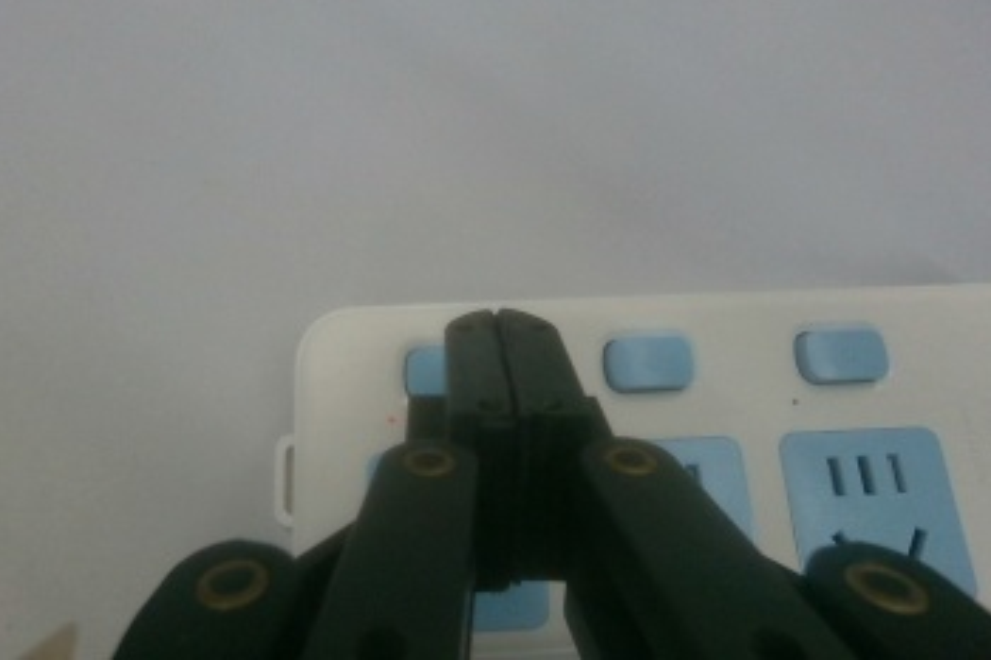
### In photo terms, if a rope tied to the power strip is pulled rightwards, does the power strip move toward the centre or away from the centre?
away from the centre

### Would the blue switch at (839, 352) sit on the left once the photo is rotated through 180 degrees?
yes

